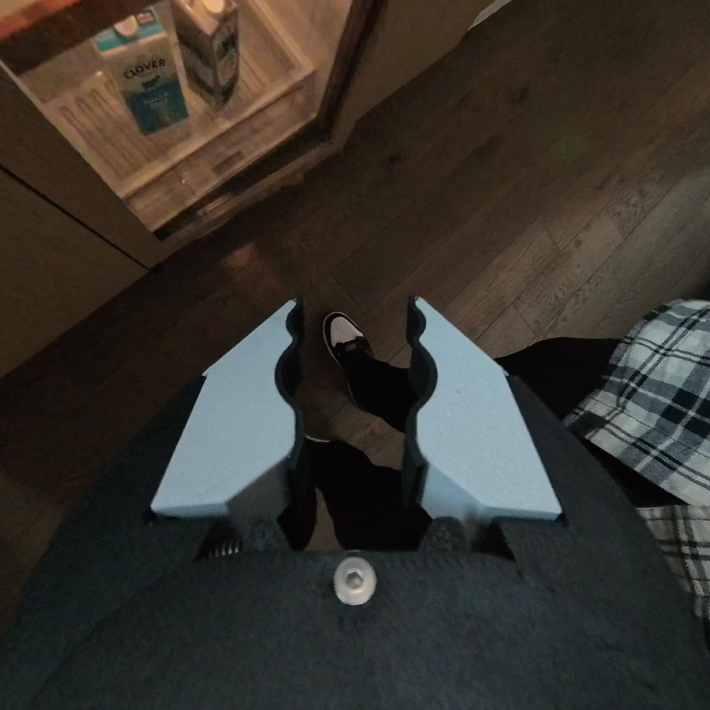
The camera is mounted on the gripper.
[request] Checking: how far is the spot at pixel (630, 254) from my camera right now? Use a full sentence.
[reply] The camera depth at the spot at pixel (630, 254) is 1.406 m.
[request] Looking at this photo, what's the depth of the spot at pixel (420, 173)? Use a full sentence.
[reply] From the look of it, the spot at pixel (420, 173) is 1.122 m from the camera.
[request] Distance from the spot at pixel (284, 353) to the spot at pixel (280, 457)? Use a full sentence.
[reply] The distance separating the spot at pixel (280, 457) and the spot at pixel (284, 353) is roughly 0.036 m.
